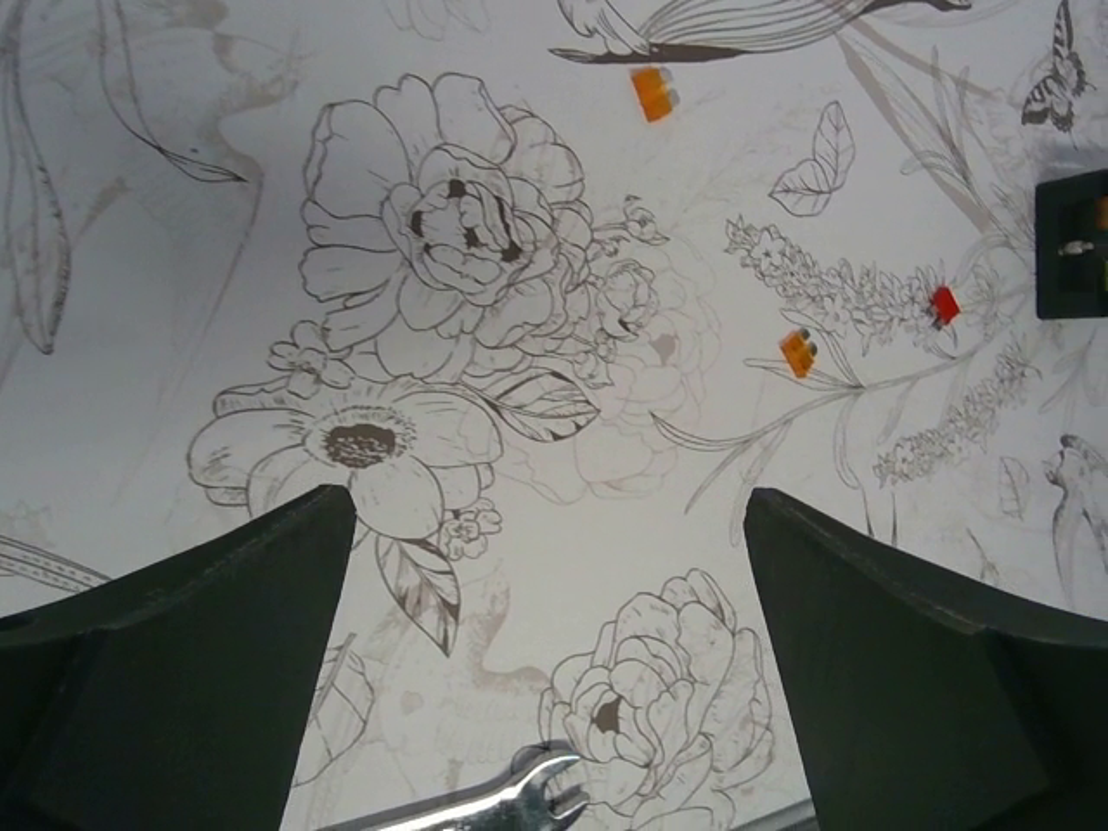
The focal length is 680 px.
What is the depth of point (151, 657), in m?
0.077
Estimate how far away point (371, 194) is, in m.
0.219
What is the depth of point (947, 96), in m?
0.362
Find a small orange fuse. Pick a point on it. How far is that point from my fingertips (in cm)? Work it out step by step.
Where the fingertips would meet: at (526, 499), depth ≈ 15.0 cm
Small orange fuse: at (798, 347), depth ≈ 31.9 cm
Forward = object depth - fingertip depth = 31.9 - 15.0 = 16.9 cm
Right of the fingertips ≈ 12.1 cm
Down from the fingertips ≈ -5.1 cm
Total distance = √(forward² + right² + down²) = √(16.9² + 12.1² + (-5.1)²) = 21.4 cm
